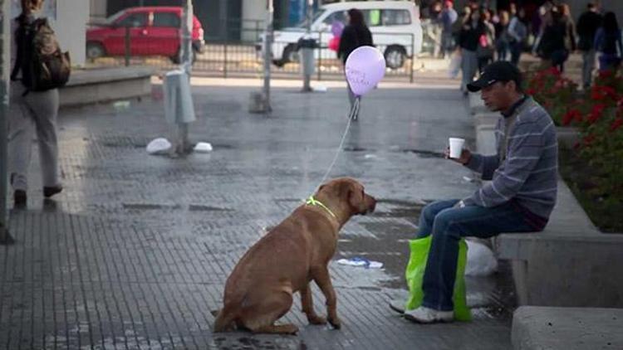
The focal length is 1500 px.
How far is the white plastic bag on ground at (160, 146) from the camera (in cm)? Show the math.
Edges: (145, 149), (171, 144)
True span ≈ 30.0 cm
Span in pixels = sqrt((171 - 145)^2 + (149 - 144)^2) = 26 px
Depth = focal length * true span / span in pixels = 1500 * 30.0 / 26 = 1730.8 cm
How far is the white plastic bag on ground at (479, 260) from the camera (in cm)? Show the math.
Edges: (478, 241), (478, 276)
True span ≈ 24.3 cm
Span in pixels = 276 - 241 = 35 px
Depth = focal length * true span / span in pixels = 1500 * 24.3 / 35 = 1041.4 cm
